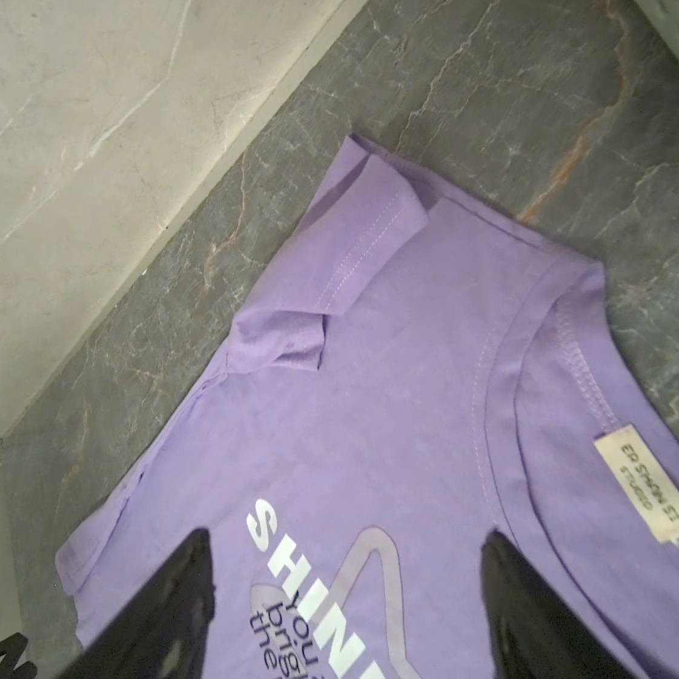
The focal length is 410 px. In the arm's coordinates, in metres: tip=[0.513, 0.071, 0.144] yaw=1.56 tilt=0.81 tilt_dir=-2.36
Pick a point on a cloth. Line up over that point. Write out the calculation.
Cloth: pixel (415, 384)
Spot straight below the gripper: (502, 442)
Error right in the picture ≈ -0.046 m
Error up in the picture ≈ 0.024 m
Picture right, in the arm's axes = (cos(yaw), sin(yaw)) = (cos(1.56), sin(1.56)) = (0.011, 1.000)
Picture up, in the arm's axes = (-sin(yaw), cos(yaw)) = (-1.000, 0.011)
Move = error right * picture right + error up * picture up = -0.046 * (0.011, 1.000) + 0.024 * (-1.000, 0.011) = (-0.025, -0.046) m
Goal = tip + move = (0.513, 0.071) + (-0.025, -0.046) = (0.488, 0.025) m
Length of the move = sqrt((-0.025)^2 + (-0.046)^2) = 0.052 m
Lined up before the move (within 0.02 m)? 0.052 >= 0.02, so no
